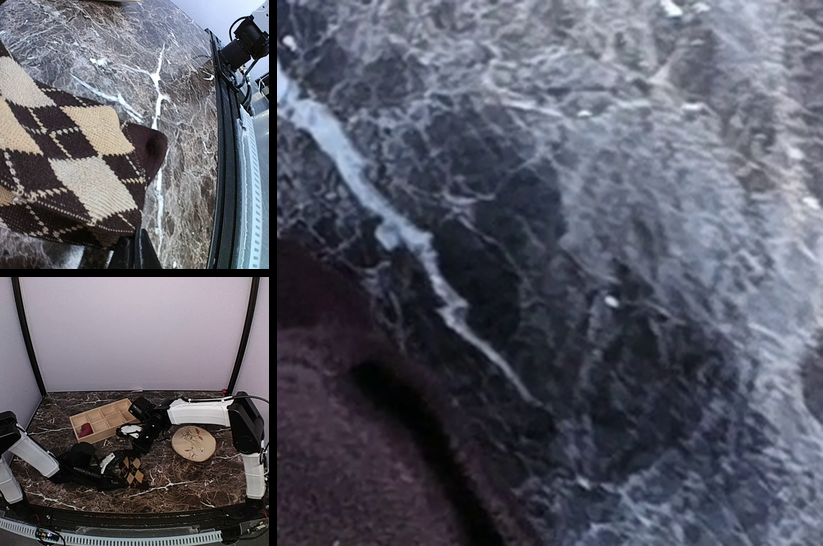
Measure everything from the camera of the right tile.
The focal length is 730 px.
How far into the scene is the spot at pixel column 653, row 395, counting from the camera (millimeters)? 124 millimeters
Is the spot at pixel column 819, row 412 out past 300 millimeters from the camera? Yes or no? no
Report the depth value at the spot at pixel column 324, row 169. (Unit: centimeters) 12.3 centimeters
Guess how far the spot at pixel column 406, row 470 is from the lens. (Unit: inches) 3.4 inches
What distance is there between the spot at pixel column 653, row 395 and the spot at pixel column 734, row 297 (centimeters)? 2.2 centimeters
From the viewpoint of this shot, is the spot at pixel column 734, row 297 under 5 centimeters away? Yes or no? no
